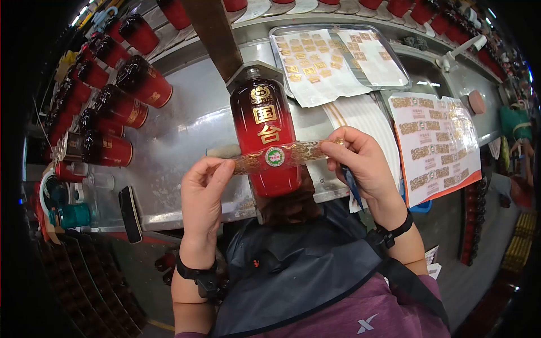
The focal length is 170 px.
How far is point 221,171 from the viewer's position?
20.5 centimetres

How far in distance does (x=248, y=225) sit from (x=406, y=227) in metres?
0.322

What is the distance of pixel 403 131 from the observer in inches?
13.05

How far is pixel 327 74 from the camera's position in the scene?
34.6 centimetres

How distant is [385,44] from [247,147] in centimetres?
49.3

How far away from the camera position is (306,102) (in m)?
0.307

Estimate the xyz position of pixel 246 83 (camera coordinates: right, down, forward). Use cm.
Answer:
(-5.6, -13.1, 23.0)

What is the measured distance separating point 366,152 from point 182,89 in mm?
440

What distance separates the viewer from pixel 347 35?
35.7 centimetres

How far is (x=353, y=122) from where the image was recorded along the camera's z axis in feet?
1.133

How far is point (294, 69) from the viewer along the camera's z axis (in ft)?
1.141

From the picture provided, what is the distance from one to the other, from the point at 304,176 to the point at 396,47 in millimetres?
518

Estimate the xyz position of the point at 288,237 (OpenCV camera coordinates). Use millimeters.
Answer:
(8, 125, 311)

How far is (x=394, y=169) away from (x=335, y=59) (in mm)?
300

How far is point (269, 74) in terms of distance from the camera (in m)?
0.250

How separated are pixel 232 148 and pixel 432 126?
19.86 inches

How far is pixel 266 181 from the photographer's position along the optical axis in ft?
0.762

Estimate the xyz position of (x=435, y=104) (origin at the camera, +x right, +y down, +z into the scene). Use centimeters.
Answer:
(45.7, -20.1, 34.6)
